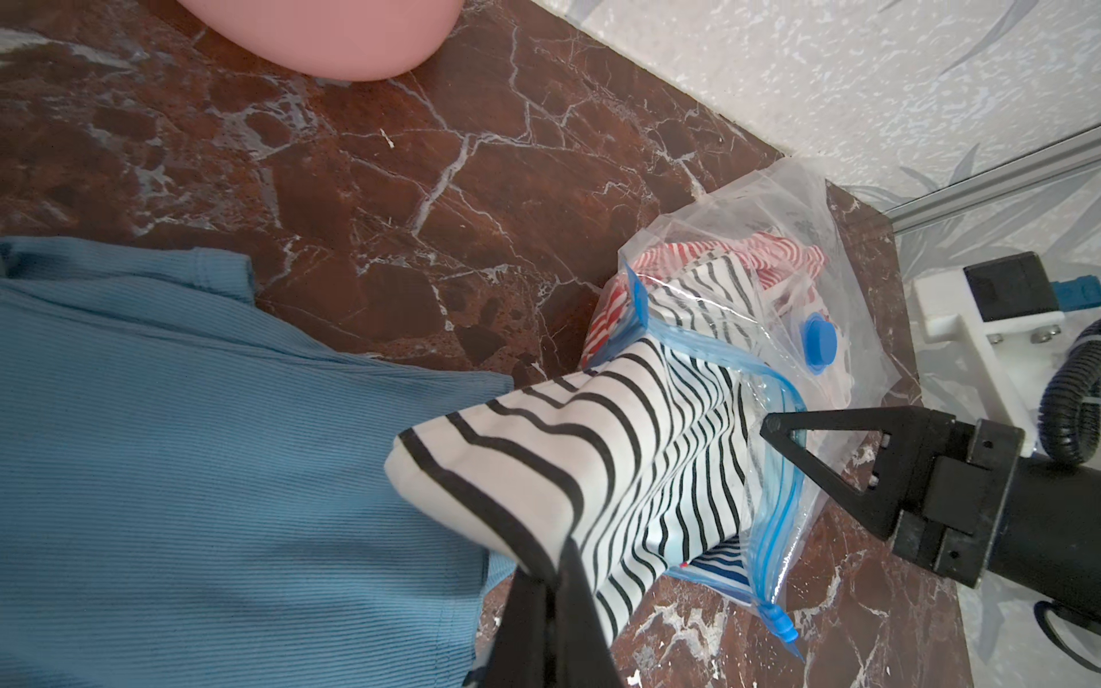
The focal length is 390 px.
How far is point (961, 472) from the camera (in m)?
0.165
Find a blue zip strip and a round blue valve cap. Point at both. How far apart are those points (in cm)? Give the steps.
Blue zip strip: pixel (780, 493), depth ≈ 24.4 cm
Round blue valve cap: pixel (816, 343), depth ≈ 32.7 cm
Difference across the image ≈ 12.0 cm
Depth difference = 32.7 - 24.4 = 8.3 cm
Distance = √(difference across the image² + depth difference²) = √(12.0² + 8.3²) = 14.6 cm
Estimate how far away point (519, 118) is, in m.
0.286
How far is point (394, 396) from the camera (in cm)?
19.4
